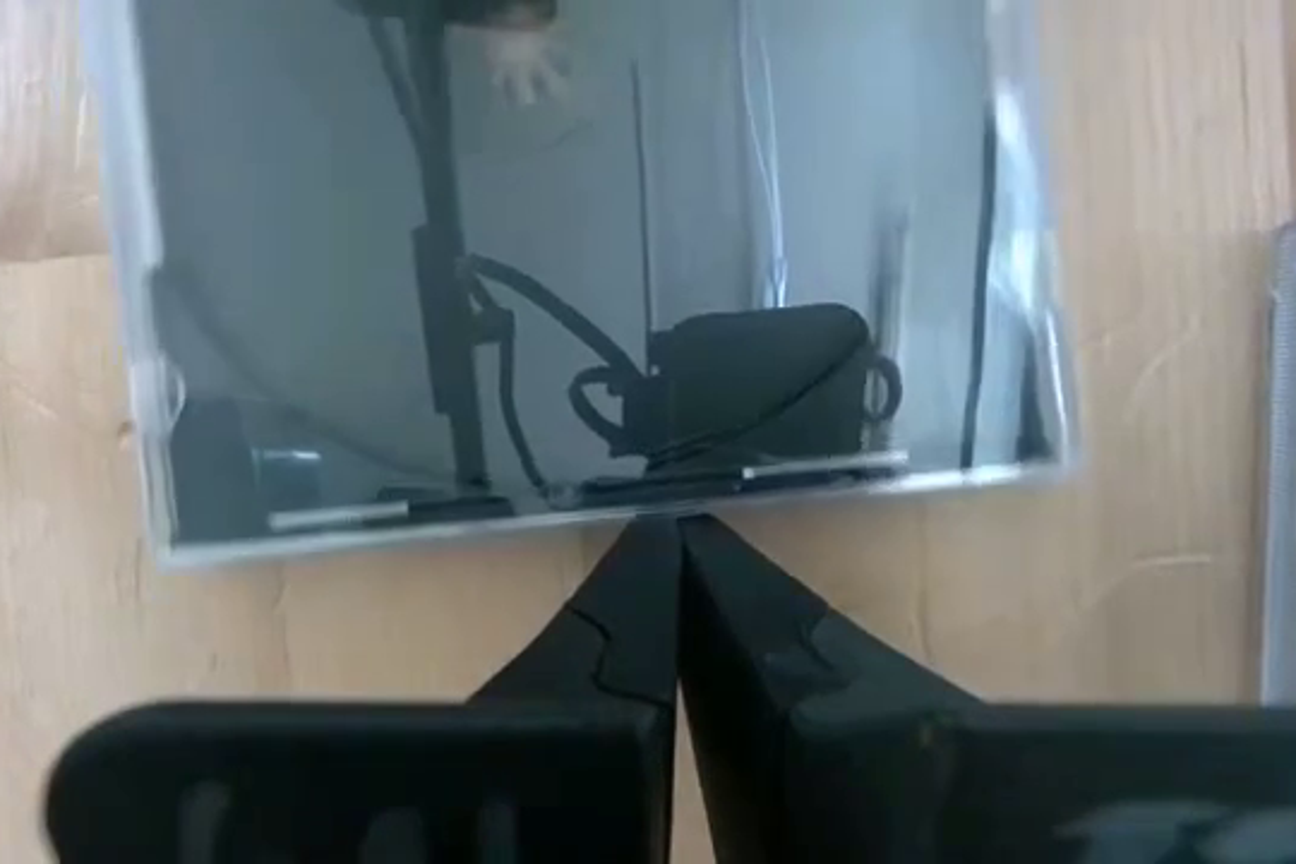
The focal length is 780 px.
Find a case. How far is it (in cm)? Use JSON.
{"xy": [584, 260], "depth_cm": 10.6}
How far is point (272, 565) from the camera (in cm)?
11.5
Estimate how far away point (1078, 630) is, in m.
0.102
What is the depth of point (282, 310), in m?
0.112
